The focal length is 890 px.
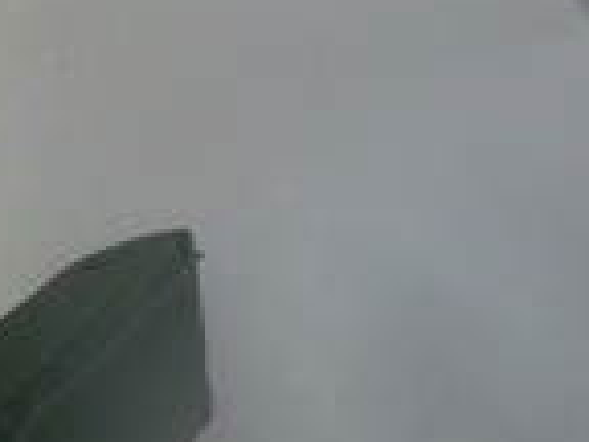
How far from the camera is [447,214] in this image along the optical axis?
0.160m

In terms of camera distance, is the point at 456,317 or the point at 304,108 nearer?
the point at 456,317

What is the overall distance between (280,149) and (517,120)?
4.7 cm

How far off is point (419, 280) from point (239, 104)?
0.059m

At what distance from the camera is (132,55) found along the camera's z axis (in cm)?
20.6

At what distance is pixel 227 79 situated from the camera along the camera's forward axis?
0.639ft

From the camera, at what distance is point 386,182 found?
6.61 inches

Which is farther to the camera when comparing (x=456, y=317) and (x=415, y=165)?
(x=415, y=165)

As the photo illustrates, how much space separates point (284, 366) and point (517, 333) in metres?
0.038

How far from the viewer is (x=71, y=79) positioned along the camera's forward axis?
20.5 cm

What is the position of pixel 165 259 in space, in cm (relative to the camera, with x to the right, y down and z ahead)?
(-1.2, 0.4, 9.3)

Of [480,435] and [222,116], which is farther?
[222,116]

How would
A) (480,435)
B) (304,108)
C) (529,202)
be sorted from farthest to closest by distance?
1. (304,108)
2. (529,202)
3. (480,435)

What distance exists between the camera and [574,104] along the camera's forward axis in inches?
6.63

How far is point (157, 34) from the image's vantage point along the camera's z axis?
209 mm

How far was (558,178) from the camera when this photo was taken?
15.9 cm

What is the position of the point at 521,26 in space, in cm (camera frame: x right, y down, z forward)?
(4.8, -4.2, 18.5)

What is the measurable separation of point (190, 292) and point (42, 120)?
0.376 ft

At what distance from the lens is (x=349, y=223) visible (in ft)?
0.539

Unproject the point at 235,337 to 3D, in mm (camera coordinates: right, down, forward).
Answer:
(-9, 19, 156)

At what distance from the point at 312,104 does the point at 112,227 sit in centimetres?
4.5

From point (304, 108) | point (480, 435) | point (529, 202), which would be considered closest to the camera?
point (480, 435)
